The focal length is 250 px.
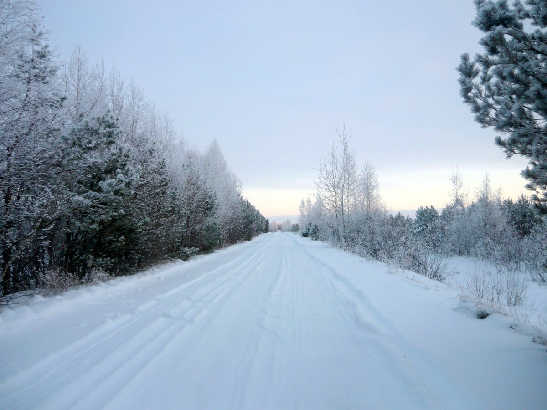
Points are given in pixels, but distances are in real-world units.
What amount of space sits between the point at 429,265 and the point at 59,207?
38.3 ft

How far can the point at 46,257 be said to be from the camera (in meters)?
6.80

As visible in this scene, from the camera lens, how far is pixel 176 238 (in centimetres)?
1216

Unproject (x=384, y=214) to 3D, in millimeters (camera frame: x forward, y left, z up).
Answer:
(26594, -11563, -1025)

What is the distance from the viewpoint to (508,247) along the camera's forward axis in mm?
12508

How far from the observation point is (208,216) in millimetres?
16469

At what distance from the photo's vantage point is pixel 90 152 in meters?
7.00

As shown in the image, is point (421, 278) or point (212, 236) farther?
point (212, 236)

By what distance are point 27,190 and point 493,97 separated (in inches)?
345

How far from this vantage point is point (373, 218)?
21.9 m

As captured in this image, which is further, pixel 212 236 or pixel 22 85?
pixel 212 236

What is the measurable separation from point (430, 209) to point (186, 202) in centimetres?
4487

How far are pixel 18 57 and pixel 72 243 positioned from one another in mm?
4481

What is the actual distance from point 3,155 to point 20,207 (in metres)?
1.07

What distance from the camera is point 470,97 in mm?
3607

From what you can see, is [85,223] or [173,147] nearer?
[85,223]

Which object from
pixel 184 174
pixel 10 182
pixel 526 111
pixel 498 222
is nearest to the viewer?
pixel 526 111

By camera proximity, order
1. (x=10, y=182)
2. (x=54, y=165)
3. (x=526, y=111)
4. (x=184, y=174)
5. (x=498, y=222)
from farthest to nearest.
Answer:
1. (x=498, y=222)
2. (x=184, y=174)
3. (x=54, y=165)
4. (x=10, y=182)
5. (x=526, y=111)

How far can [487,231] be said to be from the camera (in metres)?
18.7

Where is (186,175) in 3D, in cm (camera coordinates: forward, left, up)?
(1509, 518, 177)

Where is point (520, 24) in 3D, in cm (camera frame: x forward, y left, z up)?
(282, -274, 201)

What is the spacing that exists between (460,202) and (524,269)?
22.1 metres

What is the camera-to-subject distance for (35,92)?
213 inches
